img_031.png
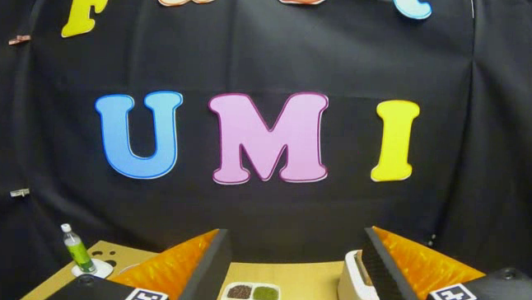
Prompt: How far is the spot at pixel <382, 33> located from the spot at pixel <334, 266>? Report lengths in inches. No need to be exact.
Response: Approx. 36 inches

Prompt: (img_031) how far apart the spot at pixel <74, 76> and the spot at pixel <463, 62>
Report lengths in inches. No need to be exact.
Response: Approx. 59 inches

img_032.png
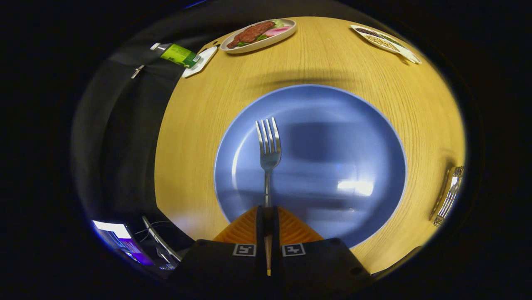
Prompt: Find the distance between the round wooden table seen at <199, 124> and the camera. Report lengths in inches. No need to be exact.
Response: Approx. 9 inches

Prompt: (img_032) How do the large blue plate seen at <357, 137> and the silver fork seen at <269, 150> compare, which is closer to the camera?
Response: The large blue plate

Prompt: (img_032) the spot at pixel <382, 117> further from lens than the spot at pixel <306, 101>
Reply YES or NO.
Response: NO

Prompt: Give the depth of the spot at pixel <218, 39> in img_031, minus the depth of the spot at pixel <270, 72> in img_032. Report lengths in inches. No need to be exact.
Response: 24 inches

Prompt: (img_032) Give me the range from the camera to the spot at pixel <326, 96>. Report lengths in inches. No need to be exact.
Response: Approx. 5 inches

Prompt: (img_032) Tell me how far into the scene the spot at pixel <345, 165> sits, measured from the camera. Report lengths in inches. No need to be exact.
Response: Approx. 5 inches

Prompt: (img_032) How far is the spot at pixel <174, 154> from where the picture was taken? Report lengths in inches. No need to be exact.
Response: Approx. 10 inches

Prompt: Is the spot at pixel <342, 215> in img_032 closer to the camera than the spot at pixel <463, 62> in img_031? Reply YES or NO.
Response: YES

